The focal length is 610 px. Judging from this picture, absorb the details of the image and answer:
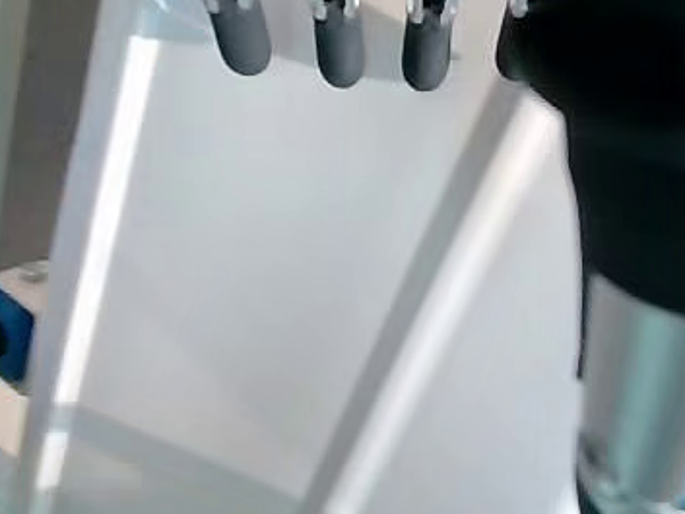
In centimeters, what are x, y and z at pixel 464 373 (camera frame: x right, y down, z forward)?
(4.0, 3.8, 19.3)

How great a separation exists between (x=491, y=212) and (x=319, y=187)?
62 mm

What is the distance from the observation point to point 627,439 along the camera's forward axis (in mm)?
76

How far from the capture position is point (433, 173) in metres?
0.184

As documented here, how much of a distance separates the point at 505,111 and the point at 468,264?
1.83 inches

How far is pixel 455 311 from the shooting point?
0.190 metres

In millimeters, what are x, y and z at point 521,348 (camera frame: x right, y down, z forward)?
(55, 28, 182)

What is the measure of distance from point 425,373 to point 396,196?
6.0 cm

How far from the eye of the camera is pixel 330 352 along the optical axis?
0.721 ft

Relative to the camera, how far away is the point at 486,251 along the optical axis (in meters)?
0.180

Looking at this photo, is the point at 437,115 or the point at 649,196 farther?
the point at 437,115

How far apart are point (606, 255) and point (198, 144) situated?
0.187 m

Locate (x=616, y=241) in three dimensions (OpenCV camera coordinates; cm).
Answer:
(3.0, -0.2, 6.5)

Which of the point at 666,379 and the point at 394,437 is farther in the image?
the point at 394,437

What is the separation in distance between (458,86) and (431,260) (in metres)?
0.053

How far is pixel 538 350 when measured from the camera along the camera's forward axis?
0.588ft

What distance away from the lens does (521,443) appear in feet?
0.615

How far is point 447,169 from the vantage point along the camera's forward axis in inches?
7.14

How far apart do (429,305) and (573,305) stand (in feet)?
0.148

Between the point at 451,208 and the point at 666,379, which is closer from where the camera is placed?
the point at 666,379

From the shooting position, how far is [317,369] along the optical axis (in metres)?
0.224
